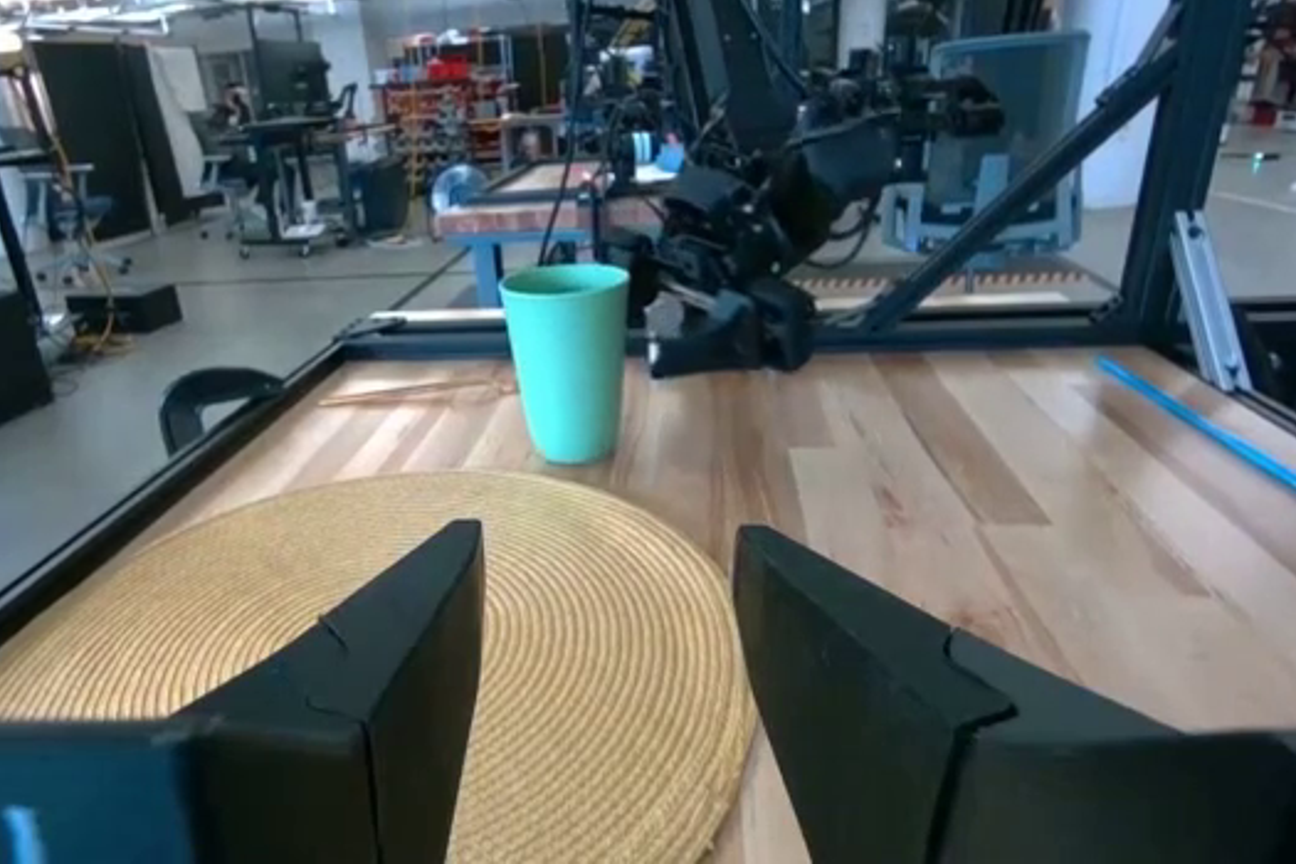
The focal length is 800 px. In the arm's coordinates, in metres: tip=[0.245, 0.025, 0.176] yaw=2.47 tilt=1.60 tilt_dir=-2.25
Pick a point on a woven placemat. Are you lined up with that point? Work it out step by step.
Woven placemat: pixel (613, 717)
Going straight down, the gripper lands: below the picture
Offset right in the picture ≈ 0.004 m
Offset up in the picture ≈ 0.173 m
Picture right, in the arm's axes = (cos(yaw), sin(yaw)) = (cos(2.47), sin(2.47)) = (-0.783, 0.622)
Picture up, in the arm's axes = (-sin(yaw), cos(yaw)) = (-0.622, -0.783)
Move = offset right × picture right + offset up × picture up = 0.004 × (-0.783, 0.622) + 0.173 × (-0.622, -0.783) = (-0.111, -0.133) m
New position = tip + move = (0.245, 0.025) + (-0.111, -0.133) = (0.134, -0.108) m
Length of the move = √((-0.111)² + (-0.133)²) = 0.173 m
Lined up (within 0.02 m)? 0.173 ≥ 0.02, so no
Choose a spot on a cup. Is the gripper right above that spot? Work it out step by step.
Cup: pixel (564, 299)
Going straight down, the gripper lands: below the picture
Offset right in the picture ≈ -0.005 m
Offset up in the picture ≈ 0.395 m
Picture right, in the arm's axes = (cos(yaw), sin(yaw)) = (cos(2.47), sin(2.47)) = (-0.783, 0.622)
Picture up, in the arm's axes = (-sin(yaw), cos(yaw)) = (-0.622, -0.783)
Move = offset right × picture right + offset up × picture up = -0.005 × (-0.783, 0.622) + 0.395 × (-0.622, -0.783) = (-0.242, -0.312) m
New position = tip + move = (0.245, 0.025) + (-0.242, -0.312) = (0.003, -0.287) m
Length of the move = √((-0.242)² + (-0.312)²) = 0.395 m
Lined up (within 0.02 m)? 0.395 ≥ 0.02, so no
